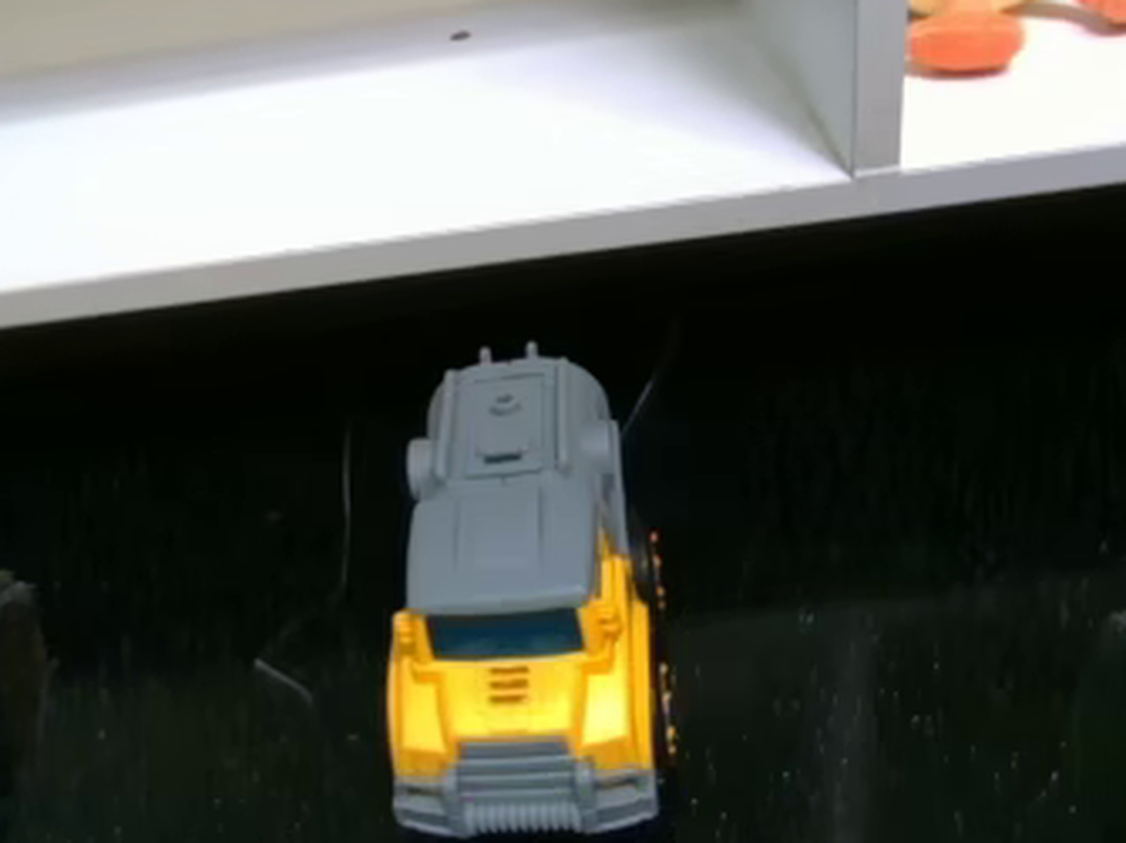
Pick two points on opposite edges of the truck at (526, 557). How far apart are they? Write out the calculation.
Actual size ~ 10.8 cm
Edges: (521, 361), (533, 831)
Size in the image = sqrt((533 - 521)**2 + (831 - 361)**2) = 470 px
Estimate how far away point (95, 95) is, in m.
0.440
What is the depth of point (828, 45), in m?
0.299
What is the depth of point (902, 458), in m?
0.333
